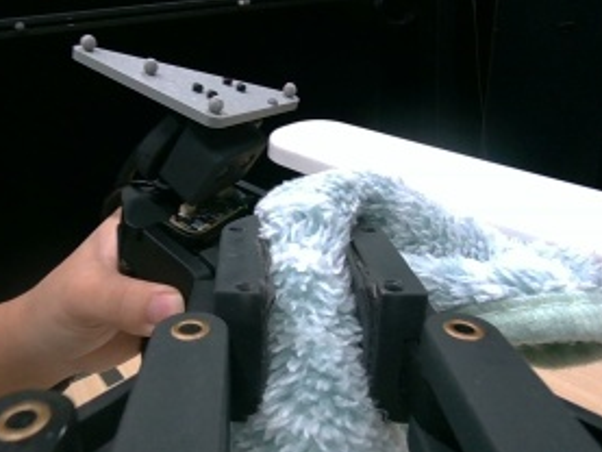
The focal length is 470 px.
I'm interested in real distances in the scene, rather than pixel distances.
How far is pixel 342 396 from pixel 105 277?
0.481ft

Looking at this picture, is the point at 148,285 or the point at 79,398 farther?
the point at 79,398

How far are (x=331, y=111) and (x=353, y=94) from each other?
0.342 feet

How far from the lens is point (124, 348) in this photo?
24.0cm

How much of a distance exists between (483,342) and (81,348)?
210mm

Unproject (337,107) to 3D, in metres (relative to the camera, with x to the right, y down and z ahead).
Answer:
(0.114, -0.378, 1.522)

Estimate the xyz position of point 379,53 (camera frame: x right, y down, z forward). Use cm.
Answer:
(25.2, -56.5, 157.0)

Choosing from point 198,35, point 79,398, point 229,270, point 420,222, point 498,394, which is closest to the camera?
point 498,394

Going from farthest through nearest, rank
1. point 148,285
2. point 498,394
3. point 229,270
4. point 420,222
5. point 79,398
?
point 79,398, point 148,285, point 420,222, point 229,270, point 498,394

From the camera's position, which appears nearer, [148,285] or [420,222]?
[420,222]

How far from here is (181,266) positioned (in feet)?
0.587

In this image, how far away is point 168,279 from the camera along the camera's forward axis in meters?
0.183

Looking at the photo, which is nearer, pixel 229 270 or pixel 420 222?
pixel 229 270

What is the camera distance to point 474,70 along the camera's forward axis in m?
1.618

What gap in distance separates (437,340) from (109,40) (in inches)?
44.83

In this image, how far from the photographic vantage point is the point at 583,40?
1534 millimetres

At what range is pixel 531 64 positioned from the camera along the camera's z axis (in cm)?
159.2

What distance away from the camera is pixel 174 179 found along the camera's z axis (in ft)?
0.623

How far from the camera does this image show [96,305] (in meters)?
0.195

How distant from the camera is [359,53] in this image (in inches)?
59.66

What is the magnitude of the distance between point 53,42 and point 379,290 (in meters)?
1.114

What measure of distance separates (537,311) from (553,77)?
5.729 feet

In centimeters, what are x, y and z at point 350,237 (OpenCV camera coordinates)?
(1.0, 0.2, 9.7)
